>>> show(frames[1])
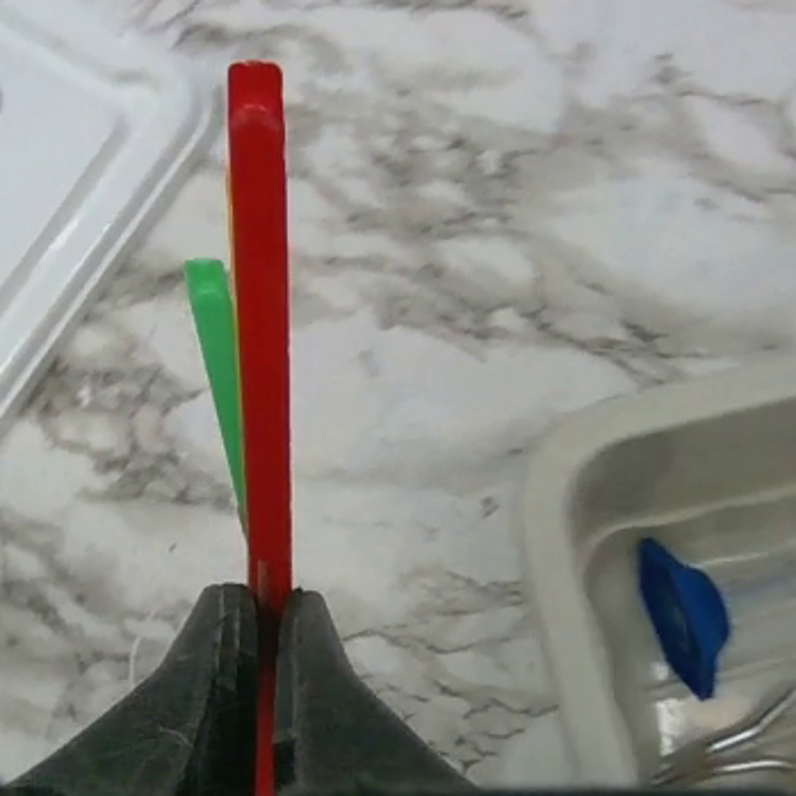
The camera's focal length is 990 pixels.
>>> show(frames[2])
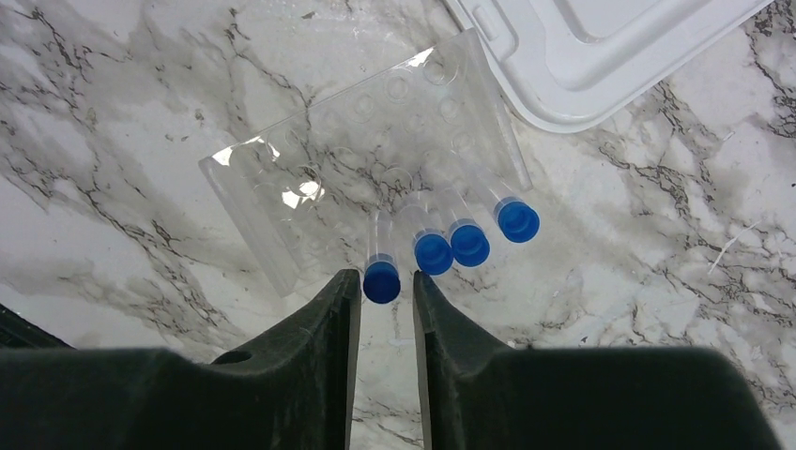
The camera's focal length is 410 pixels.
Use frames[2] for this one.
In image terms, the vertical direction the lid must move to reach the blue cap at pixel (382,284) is down.
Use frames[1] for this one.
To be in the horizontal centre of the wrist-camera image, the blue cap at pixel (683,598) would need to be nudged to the left.
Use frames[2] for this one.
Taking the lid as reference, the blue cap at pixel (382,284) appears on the left side in the photo.
